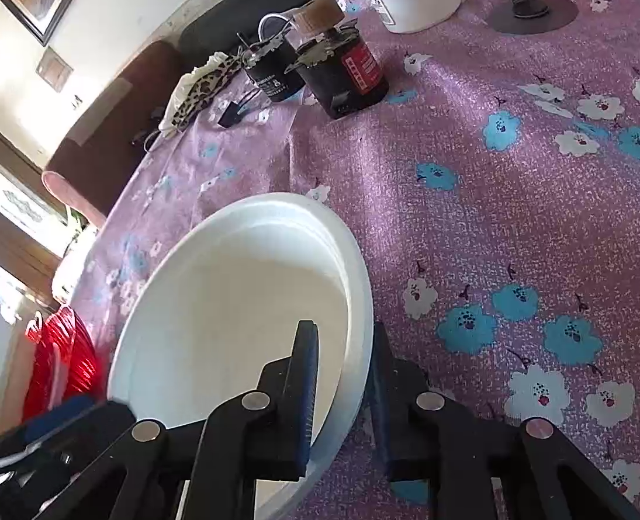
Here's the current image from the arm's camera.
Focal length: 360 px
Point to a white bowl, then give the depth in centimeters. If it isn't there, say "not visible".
(236, 302), 18.7 cm
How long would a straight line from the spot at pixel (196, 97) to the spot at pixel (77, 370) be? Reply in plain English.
Roughly 48.0 cm.
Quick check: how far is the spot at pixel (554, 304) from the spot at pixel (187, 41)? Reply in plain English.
~183.7 cm
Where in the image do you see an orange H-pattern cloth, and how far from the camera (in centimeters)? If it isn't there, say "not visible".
not visible
